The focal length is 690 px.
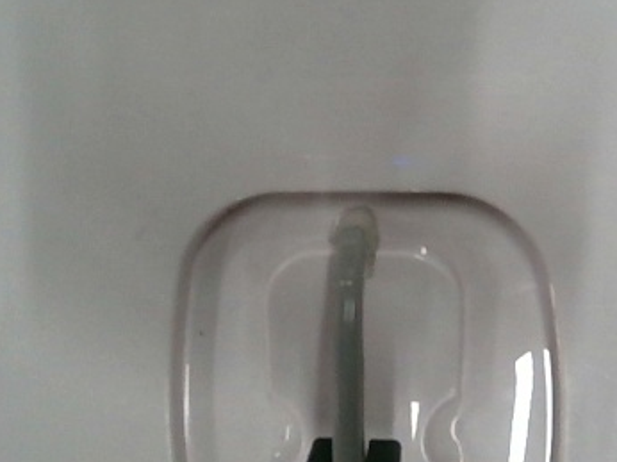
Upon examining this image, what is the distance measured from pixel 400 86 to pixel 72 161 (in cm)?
8.9

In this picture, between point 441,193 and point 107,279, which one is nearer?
point 441,193

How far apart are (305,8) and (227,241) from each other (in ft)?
0.211

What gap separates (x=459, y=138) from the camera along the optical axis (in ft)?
0.560

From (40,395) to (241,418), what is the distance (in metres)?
0.057

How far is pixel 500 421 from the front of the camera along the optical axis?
0.184m

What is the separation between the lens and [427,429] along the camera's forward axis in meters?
0.186

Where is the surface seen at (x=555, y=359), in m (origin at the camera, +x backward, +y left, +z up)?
(-0.179, -0.066, -0.035)

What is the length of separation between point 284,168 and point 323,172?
0.010m

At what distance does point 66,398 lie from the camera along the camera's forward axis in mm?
203

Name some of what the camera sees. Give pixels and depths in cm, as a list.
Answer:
- thin grey handle (346, 343): 17.3 cm

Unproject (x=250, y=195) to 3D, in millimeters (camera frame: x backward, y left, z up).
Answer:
(-185, 15, 9)

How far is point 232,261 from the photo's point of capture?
0.627 ft

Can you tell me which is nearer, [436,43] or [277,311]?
[436,43]

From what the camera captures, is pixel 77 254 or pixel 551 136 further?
pixel 77 254

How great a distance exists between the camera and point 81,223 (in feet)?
0.642

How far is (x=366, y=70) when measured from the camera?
0.560 ft

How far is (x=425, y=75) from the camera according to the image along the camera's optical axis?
16.9 cm
